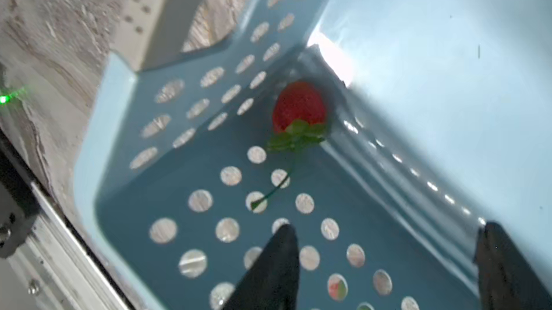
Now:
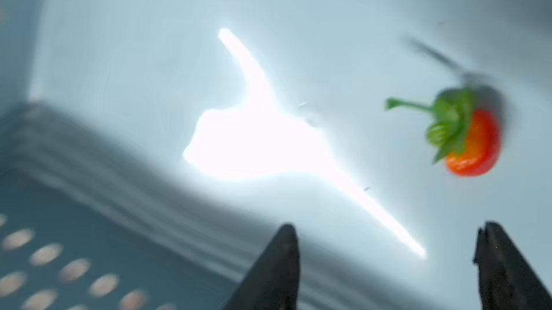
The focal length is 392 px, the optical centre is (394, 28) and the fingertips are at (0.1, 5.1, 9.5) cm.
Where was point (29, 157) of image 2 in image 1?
[285, 94]
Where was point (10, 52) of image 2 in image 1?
out of view
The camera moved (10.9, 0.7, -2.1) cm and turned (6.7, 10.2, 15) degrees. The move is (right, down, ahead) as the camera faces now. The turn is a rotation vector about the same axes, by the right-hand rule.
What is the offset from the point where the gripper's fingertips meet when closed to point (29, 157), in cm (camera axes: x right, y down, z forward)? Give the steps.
Match in image 1: (285, 94)
Lens distortion: small
Without the rotation = (285, 94) rotated by (-6.7, -10.2, -15) degrees = (231, 187)
Parallax in x = 231 − 29 = 202 px
Pixels from centre = 231 − 394 = -163 px
Depth = (focal length × move right − pixels from centre × move ahead) ÷ parallax = (392 × 10.9 − (-163) × (-2.1)) ÷ 202 = (4272.8 − 342.3) ÷ 202 = 3930.5 ÷ 202 = 19.5 cm
Right of the camera ≈ -18.2 cm
Down from the camera ≈ 6.0 cm
Offset = (right, down, depth) − fingertips = (-18.2, 6.0, 19.5) − (0.1, 5.1, 9.5) = (-18.3, 0.9, 10.0) cm
Between the fingers? no
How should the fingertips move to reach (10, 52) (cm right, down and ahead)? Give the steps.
Match in image 1: out of view, so can't triangulate
Depth by eye ≈ 17.1 cm
Right of the camera = (x − centre x) × depth ÷ focal length = (10 − 394) × 17.1 ÷ 392 = -16.8 cm
Down from the camera = (y − centre y) × depth ÷ focal length = (52 − 28) × 17.1 ÷ 392 = 1.0 cm
Offset = (right, down, depth) − fingertips = (-16.8, 1.0, 17.1) − (0.1, 5.1, 9.5) = (-16.9, -4.1, 7.6) cm
Between the fingers? no
